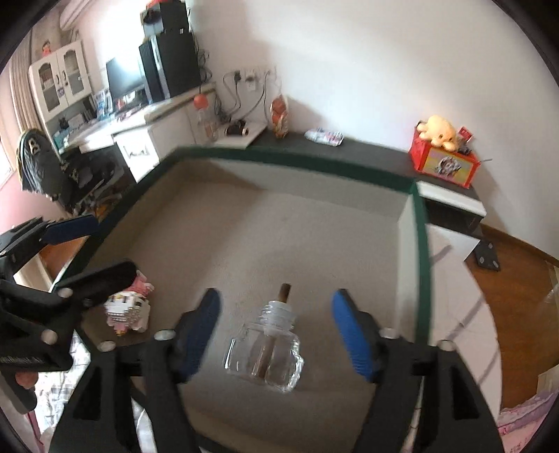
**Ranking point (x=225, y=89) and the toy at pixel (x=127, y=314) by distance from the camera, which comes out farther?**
point (x=225, y=89)

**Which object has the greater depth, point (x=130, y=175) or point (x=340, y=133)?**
point (x=130, y=175)

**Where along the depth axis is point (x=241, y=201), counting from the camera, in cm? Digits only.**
23.7

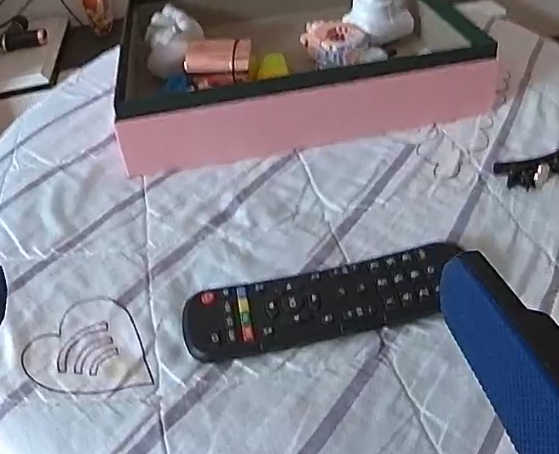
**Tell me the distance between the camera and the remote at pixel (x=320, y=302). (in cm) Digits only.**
25.7

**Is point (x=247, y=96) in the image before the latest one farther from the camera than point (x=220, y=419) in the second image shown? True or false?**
true

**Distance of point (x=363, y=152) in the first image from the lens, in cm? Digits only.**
90.1

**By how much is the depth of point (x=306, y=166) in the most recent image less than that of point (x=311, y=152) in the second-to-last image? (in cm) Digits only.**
55.9

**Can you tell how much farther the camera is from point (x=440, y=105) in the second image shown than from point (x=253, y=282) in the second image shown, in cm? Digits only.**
10.0

